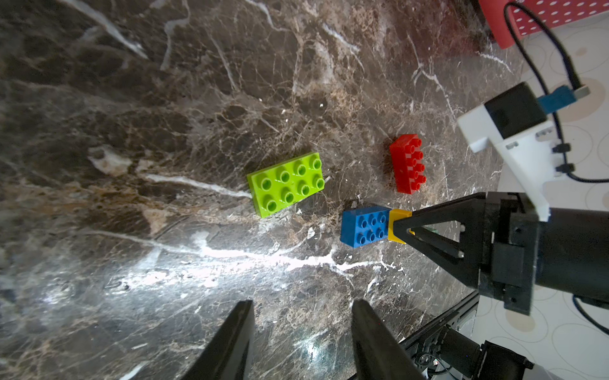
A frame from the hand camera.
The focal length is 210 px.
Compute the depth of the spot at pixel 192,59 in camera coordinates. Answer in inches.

5.0

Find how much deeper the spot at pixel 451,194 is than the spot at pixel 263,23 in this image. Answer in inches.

10.0

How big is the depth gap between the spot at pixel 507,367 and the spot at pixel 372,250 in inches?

3.8

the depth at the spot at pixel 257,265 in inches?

6.8

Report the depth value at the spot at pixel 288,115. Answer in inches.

6.7

